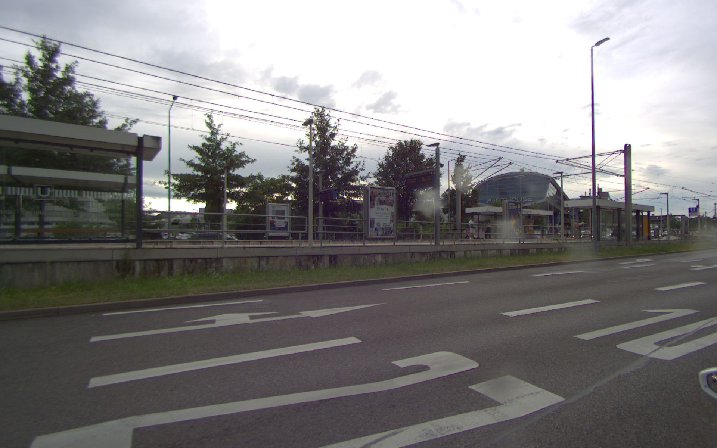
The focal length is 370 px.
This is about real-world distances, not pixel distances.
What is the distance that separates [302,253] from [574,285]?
7.74 meters

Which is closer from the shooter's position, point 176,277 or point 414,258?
point 176,277

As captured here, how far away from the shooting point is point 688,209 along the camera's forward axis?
39.4 meters

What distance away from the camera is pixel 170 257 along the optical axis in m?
9.47

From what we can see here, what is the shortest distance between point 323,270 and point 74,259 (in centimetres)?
589

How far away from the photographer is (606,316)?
6432 mm

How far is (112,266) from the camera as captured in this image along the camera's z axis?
8.77 metres

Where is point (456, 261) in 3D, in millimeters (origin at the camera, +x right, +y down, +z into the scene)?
(3665, 1290, 14190)

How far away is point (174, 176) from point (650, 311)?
31.8 metres

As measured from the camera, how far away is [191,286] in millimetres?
8184

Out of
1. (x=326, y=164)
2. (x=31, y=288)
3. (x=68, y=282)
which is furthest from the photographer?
(x=326, y=164)

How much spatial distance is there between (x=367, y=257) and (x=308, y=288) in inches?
181

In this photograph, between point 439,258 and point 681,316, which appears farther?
point 439,258

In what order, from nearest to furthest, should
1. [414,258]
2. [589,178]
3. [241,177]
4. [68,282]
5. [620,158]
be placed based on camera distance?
[68,282] < [414,258] < [589,178] < [620,158] < [241,177]

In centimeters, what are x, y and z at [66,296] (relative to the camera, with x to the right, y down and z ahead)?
(-551, 127, 688)

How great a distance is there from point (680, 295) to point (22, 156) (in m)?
33.4

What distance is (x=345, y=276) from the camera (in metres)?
9.97

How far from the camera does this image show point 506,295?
27.1 ft

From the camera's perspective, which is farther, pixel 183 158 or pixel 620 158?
pixel 183 158

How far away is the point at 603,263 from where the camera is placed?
1596 cm

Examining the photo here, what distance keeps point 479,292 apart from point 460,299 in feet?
3.35

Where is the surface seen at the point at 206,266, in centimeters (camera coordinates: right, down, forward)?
(-417, 104, 993)

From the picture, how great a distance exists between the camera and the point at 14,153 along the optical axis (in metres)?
24.1
